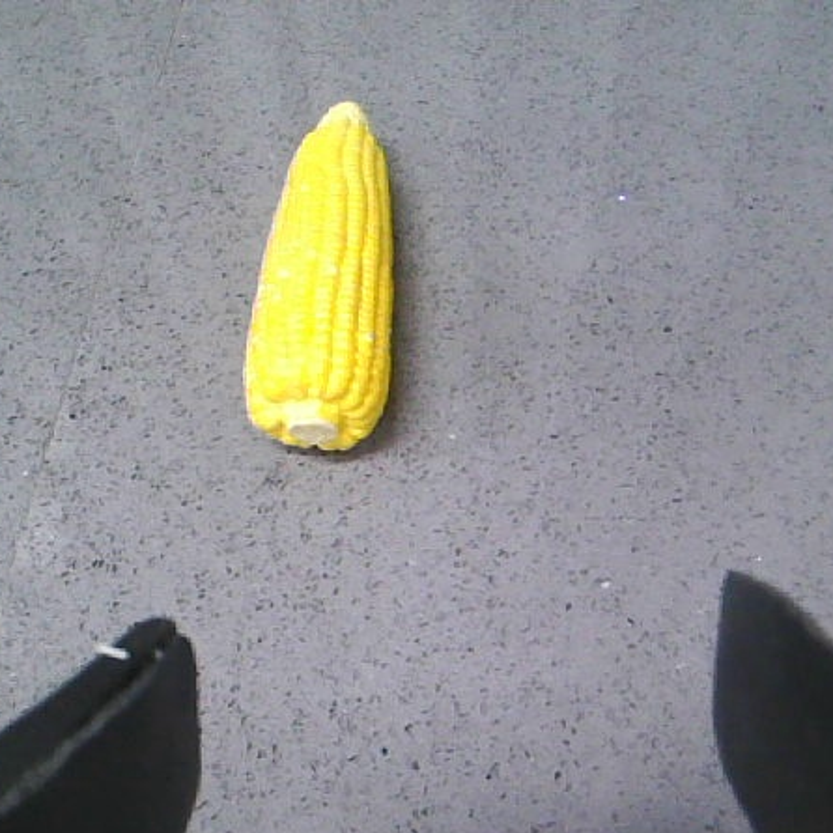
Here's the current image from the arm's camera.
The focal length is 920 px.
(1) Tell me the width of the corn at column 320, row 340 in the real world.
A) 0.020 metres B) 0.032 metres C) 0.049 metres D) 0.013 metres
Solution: C
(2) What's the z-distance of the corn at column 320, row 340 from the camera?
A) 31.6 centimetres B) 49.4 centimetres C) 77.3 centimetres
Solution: A
